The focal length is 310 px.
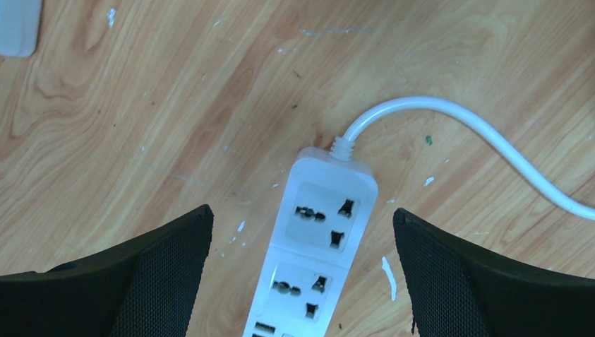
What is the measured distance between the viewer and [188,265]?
0.12m

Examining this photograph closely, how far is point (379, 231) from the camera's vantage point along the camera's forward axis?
0.20 metres

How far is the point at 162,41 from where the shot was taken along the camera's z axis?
0.19 m

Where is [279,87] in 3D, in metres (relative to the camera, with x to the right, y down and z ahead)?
(-0.011, -0.049, 0.185)

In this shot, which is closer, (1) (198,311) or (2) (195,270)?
(2) (195,270)

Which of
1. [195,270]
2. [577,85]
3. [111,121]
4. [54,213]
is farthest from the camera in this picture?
[54,213]

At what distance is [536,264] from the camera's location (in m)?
0.19

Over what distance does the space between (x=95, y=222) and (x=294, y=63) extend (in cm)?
18.2

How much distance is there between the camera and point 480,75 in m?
0.17

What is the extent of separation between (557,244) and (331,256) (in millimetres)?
144

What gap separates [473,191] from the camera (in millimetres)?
185

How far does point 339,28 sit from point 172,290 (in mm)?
155

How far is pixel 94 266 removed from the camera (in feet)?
0.25

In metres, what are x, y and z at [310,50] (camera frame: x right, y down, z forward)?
(0.008, -0.069, 0.178)

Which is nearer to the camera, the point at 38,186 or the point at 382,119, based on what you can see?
the point at 382,119

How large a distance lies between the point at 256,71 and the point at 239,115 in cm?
2.9

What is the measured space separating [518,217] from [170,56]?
23.7 cm

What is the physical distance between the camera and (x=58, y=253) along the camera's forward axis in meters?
0.23

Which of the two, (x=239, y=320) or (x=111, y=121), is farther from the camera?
(x=239, y=320)

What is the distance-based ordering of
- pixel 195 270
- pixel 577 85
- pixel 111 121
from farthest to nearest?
pixel 111 121 > pixel 577 85 > pixel 195 270

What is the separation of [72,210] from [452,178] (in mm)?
262

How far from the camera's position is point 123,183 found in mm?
211

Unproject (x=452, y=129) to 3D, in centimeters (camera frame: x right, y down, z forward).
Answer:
(9.2, -2.3, 17.8)
